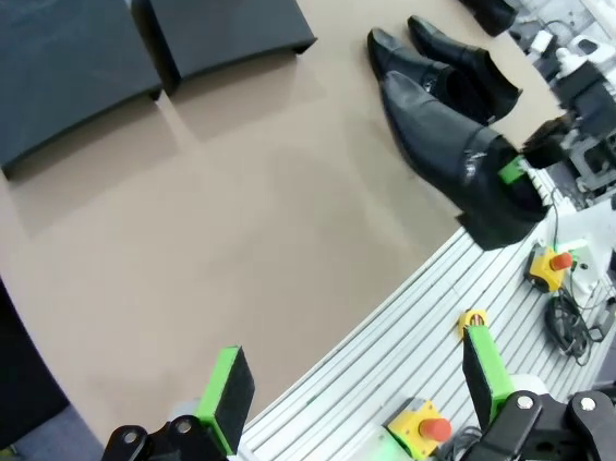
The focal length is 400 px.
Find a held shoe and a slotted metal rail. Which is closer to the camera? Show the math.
Held shoe: at (453, 156), depth ≈ 45.5 cm
Slotted metal rail: at (436, 326), depth ≈ 70.8 cm
Comparison: 45.5 < 70.8
Closer: held shoe
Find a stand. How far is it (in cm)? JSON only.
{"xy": [219, 10], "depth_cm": 44.6}
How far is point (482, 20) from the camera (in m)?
0.880
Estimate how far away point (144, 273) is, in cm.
39.1
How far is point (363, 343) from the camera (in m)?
0.634
